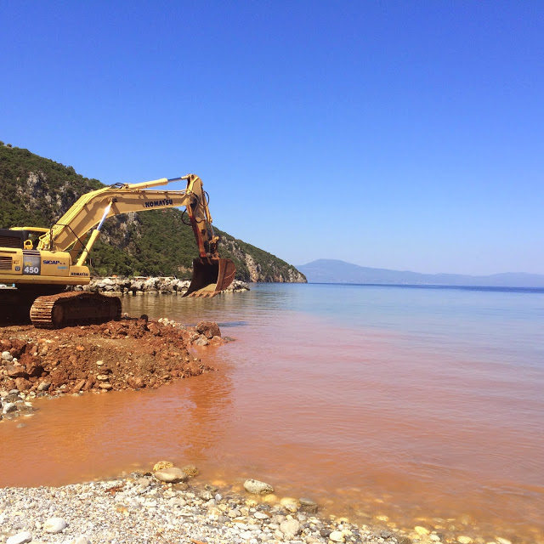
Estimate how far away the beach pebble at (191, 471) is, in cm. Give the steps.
Edges: (182, 470), (198, 470)
True size ≈ 20.9 cm
Apparent size = 198 - 182 = 16 px
Focal length ≈ 470 px
Distance = focal length * true size / apparent size = 470 * 20.9 / 16 = 613.9 cm
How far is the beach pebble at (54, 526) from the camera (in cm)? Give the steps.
Edges: (43, 525), (68, 525)
True size ≈ 21.9 cm
Apparent size = 68 - 43 = 25 px
Distance = focal length * true size / apparent size = 470 * 21.9 / 25 = 411.7 cm
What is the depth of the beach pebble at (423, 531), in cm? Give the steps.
Edges: (414, 526), (428, 535)
True size ≈ 15.7 cm
Apparent size = sqrt((428 - 414)^2 + (535 - 526)^2) = 17 px
Distance = focal length * true size / apparent size = 470 * 15.7 / 17 = 434.1 cm
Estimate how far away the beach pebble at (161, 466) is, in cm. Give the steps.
Edges: (152, 469), (173, 464)
True size ≈ 26.7 cm
Apparent size = sqrt((173 - 152)^2 + (469 - 464)^2) = 22 px
Distance = focal length * true size / apparent size = 470 * 26.7 / 22 = 570.4 cm
